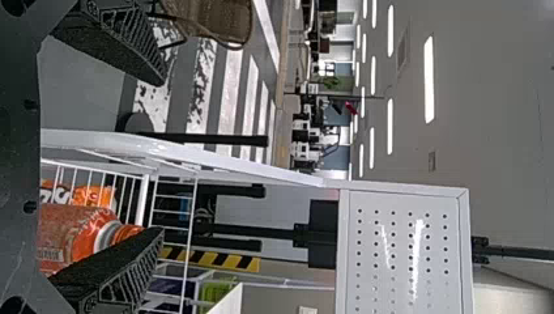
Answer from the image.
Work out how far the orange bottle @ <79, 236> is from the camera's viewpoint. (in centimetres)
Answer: Roughly 25.7 centimetres.
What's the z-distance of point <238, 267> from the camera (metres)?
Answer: Depth: 2.035 metres.
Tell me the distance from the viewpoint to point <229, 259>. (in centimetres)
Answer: 210.6 centimetres, roughly.
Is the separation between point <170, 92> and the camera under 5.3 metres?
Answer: yes
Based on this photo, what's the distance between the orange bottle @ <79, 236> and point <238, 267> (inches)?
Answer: About 75.8 inches.
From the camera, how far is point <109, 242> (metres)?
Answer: 0.268 metres from the camera.
